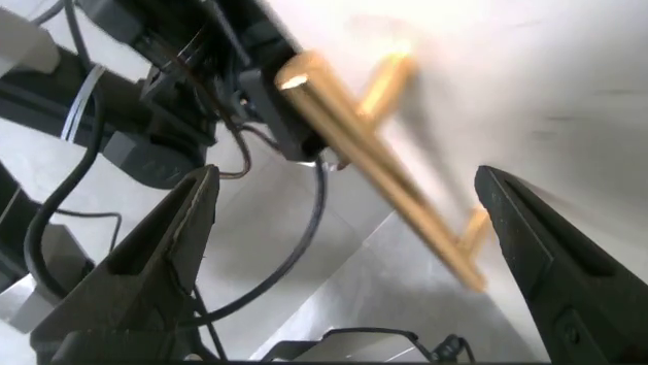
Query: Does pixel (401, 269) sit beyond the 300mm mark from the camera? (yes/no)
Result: yes
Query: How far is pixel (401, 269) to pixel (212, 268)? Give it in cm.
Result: The distance is about 44cm.
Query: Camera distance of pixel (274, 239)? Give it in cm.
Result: Its depth is about 77cm.
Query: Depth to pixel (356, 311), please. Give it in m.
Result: 0.83m from the camera.
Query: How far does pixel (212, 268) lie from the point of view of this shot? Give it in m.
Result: Looks like 0.73m.
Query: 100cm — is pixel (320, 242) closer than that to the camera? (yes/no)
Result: yes
